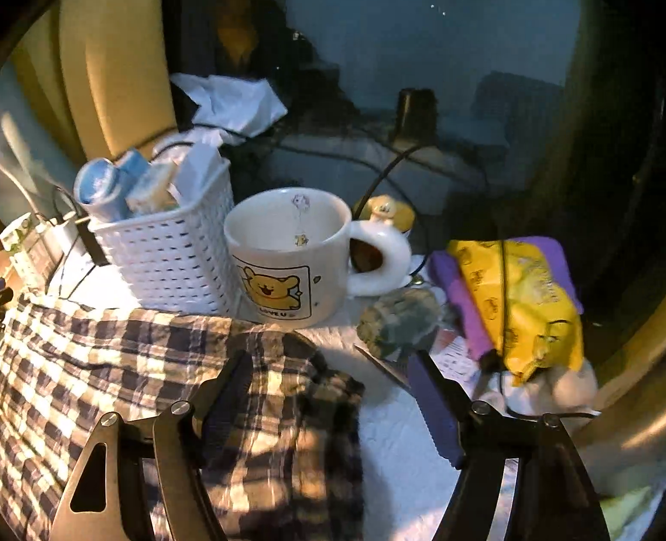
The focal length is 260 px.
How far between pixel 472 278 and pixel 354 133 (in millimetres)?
176

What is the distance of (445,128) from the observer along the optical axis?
24.4 cm

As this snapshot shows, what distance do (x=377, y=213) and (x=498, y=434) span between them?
0.164 metres

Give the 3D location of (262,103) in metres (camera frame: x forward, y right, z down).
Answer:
(0.197, -0.063, -0.151)

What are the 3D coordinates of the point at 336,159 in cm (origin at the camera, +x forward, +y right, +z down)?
(24.6, 0.4, -11.0)

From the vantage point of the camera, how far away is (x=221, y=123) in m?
0.193

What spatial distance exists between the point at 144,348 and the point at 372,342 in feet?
0.572

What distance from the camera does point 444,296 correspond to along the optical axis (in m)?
0.222

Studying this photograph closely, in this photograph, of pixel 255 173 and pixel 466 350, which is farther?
pixel 255 173

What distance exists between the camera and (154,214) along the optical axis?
0.432 ft

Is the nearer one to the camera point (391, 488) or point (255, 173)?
point (391, 488)

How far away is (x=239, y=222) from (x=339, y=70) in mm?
173

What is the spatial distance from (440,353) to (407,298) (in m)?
0.054

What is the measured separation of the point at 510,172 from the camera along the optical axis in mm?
275

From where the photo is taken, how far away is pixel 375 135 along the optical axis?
0.789 ft

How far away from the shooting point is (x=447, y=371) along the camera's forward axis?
0.569 feet

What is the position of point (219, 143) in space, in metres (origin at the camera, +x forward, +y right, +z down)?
(0.184, -0.092, -0.105)

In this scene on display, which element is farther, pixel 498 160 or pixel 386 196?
pixel 498 160

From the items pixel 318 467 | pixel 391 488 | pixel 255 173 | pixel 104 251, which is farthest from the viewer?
pixel 255 173

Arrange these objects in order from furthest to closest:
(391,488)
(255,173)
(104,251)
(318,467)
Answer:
(255,173) > (104,251) > (391,488) > (318,467)

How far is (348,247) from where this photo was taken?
0.199 meters

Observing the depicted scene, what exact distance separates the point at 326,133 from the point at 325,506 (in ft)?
0.943

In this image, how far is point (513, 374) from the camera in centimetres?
14.6
